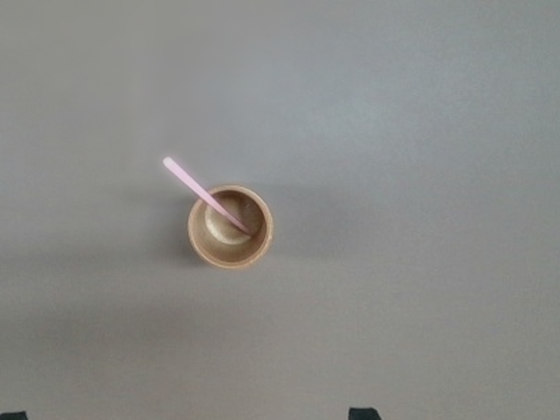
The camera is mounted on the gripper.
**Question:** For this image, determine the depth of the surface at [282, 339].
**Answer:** Roughly 65.5 cm.

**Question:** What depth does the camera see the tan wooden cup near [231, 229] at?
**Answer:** Roughly 62.0 cm.

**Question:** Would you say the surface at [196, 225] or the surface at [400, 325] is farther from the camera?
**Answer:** The surface at [400, 325].

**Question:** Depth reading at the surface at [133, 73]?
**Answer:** Roughly 61.5 cm.

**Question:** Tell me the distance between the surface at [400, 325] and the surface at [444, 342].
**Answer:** Roughly 5.8 cm.

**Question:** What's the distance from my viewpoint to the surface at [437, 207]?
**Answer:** Roughly 65.3 cm.

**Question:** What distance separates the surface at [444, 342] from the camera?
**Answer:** Roughly 66.8 cm.

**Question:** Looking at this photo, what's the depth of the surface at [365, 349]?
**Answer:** Roughly 66.2 cm.

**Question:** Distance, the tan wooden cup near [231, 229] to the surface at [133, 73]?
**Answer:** Roughly 21.3 cm.

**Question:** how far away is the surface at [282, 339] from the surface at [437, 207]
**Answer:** Roughly 24.1 cm.

